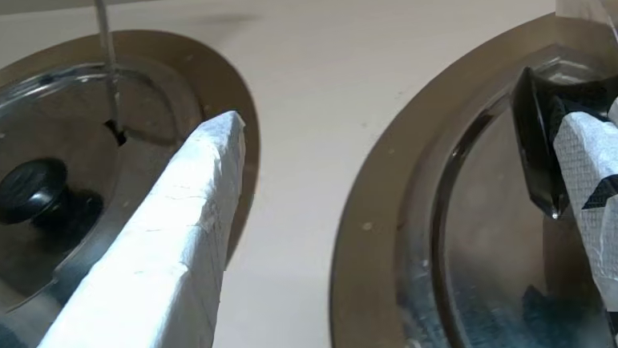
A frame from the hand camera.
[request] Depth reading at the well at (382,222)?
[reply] approximately 21.9 cm
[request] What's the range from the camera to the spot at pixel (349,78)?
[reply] approximately 28.8 cm
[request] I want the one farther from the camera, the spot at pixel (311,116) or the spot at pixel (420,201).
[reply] the spot at pixel (311,116)
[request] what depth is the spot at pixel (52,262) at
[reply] approximately 26.1 cm
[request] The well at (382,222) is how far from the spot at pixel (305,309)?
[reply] approximately 4.8 cm
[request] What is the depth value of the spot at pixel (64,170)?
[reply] approximately 28.5 cm
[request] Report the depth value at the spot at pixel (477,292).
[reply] approximately 19.0 cm
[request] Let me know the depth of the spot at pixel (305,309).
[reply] approximately 21.3 cm
